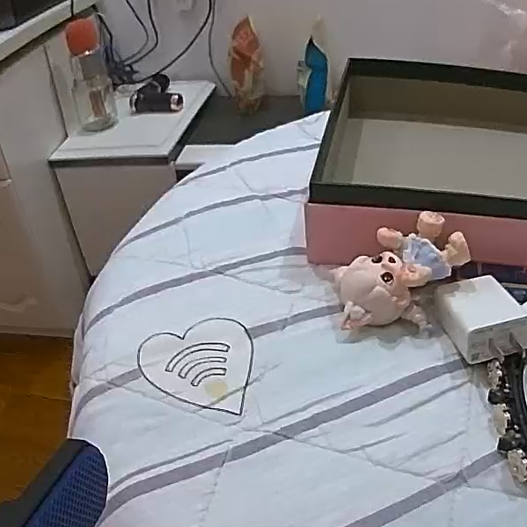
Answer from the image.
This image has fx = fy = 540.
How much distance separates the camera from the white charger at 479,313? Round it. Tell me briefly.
From the lens, the white charger at 479,313 is about 29 cm away.
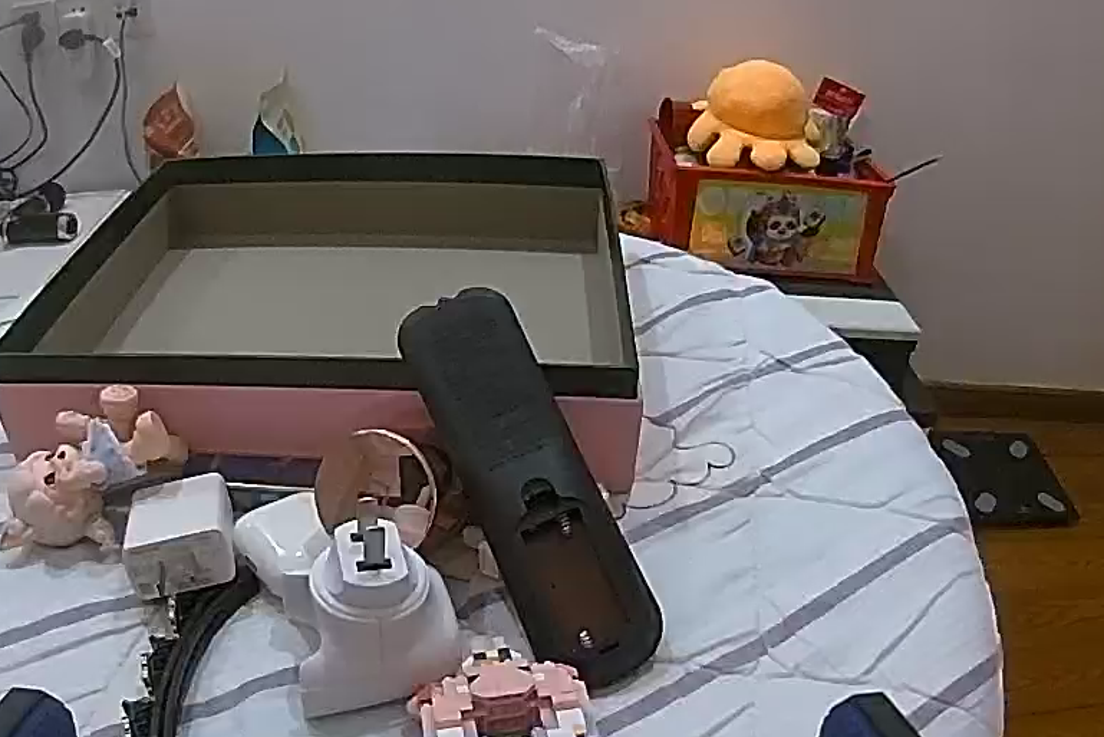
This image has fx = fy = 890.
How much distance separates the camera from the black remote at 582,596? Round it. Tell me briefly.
From the lens, the black remote at 582,596 is about 29 cm away.
